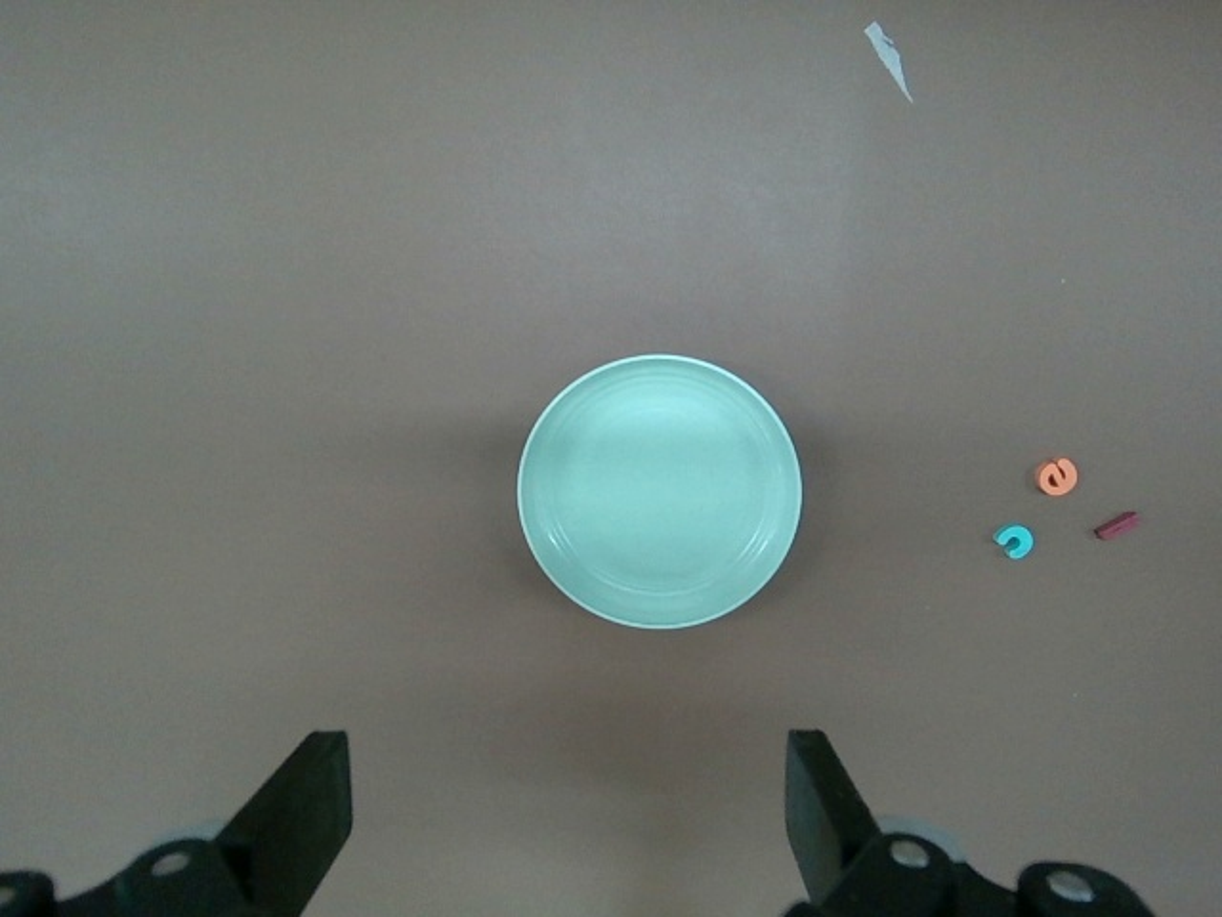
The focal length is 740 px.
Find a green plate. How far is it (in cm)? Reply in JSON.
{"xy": [659, 478], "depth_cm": 53.5}
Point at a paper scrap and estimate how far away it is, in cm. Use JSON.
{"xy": [884, 46], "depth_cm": 46.9}
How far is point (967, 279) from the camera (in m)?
0.496
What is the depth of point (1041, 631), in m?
0.544
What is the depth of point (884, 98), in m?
0.475
